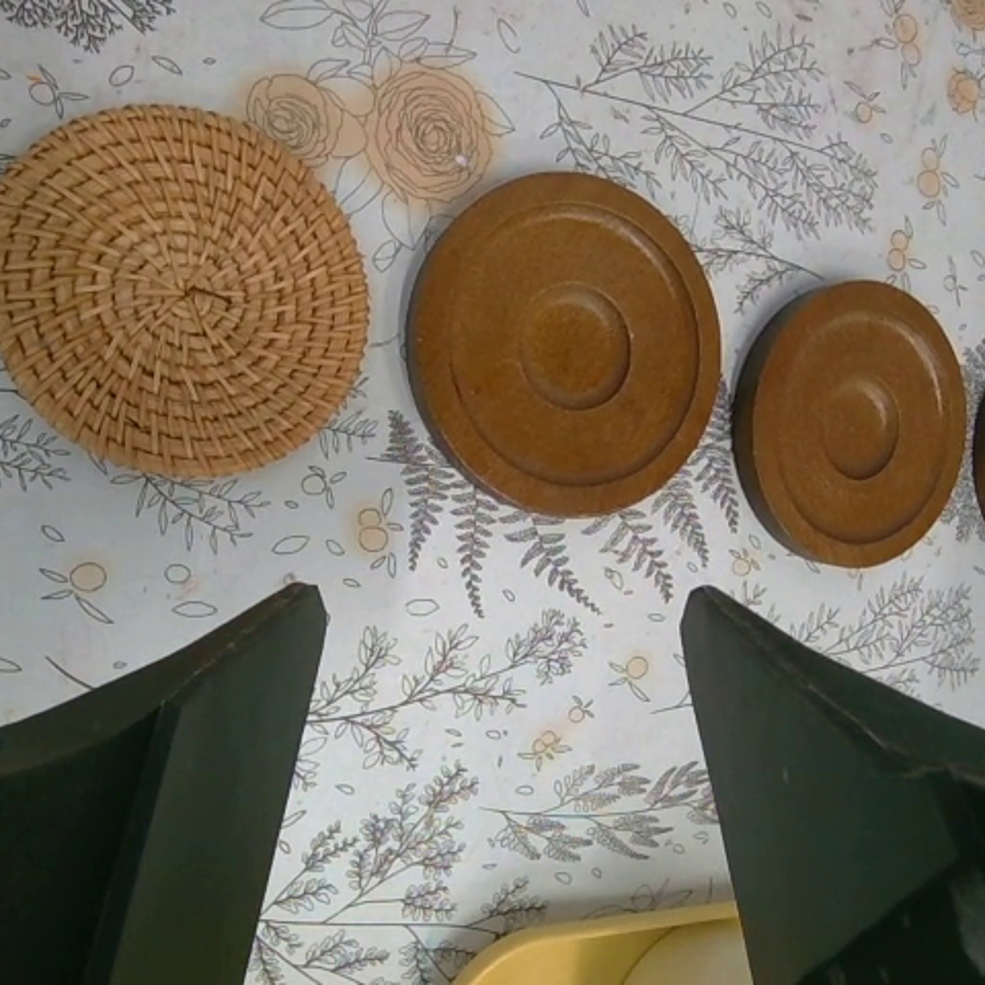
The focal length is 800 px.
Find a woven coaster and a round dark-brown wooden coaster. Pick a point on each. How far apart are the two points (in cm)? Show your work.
Woven coaster: at (175, 292), depth ≈ 21.1 cm
Round dark-brown wooden coaster: at (563, 337), depth ≈ 25.8 cm
Offset across the image ≈ 10.6 cm
Depth offset = 25.8 − 21.1 = 4.7 cm
Distance = √(offset across the image² + depth offset²) = √(10.6² + 4.7²) = 11.6 cm
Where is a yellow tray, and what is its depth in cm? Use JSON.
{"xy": [589, 953], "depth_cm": 27.9}
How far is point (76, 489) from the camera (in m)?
0.211
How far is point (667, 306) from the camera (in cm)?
26.7
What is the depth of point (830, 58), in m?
0.300
